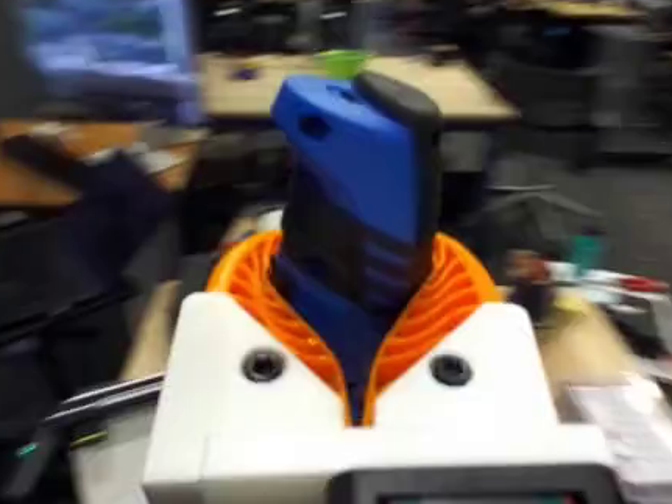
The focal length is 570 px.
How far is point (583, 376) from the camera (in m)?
0.887
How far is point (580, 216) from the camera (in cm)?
319.8
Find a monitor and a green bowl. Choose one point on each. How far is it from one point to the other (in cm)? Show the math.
Monitor: pixel (108, 38), depth ≈ 148.7 cm
Green bowl: pixel (343, 61), depth ≈ 260.3 cm
Difference across the image ≈ 66.8 cm
Depth difference = 260.3 − 148.7 = 111.6 cm
Distance = √(difference across the image² + depth difference²) = √(66.8² + 111.6²) = 130.1 cm
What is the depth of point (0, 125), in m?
1.813
